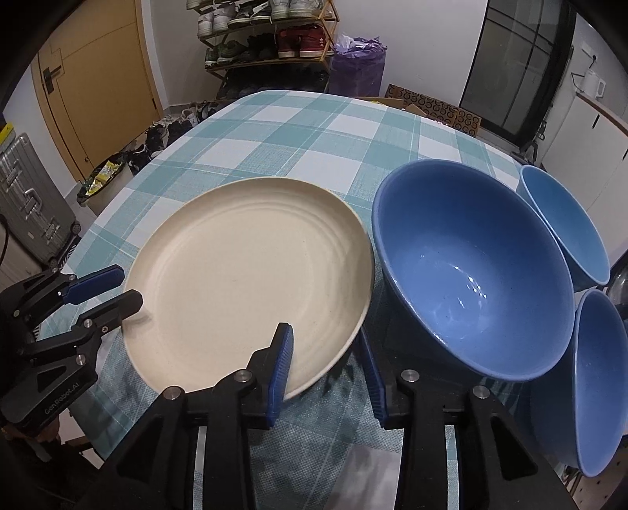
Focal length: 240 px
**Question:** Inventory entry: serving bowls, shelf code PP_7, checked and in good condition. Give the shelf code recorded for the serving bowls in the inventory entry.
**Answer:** The shelf code for the serving bowls is PP_7.

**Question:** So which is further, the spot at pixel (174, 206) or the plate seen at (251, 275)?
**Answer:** spot at pixel (174, 206)

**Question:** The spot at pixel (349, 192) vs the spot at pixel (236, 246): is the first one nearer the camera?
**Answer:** No

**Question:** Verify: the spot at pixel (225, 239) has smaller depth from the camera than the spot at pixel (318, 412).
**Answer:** No

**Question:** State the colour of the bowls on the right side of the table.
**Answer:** Blue

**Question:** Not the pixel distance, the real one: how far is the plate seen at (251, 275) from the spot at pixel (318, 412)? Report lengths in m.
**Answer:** 0.112

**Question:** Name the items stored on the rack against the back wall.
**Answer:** Shoes

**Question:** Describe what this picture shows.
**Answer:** Black robotic grippers with blue-tipped fingers reach over a checked tablecloth holding a large round plate and several bowls, with a shoe rack and doors in the background.

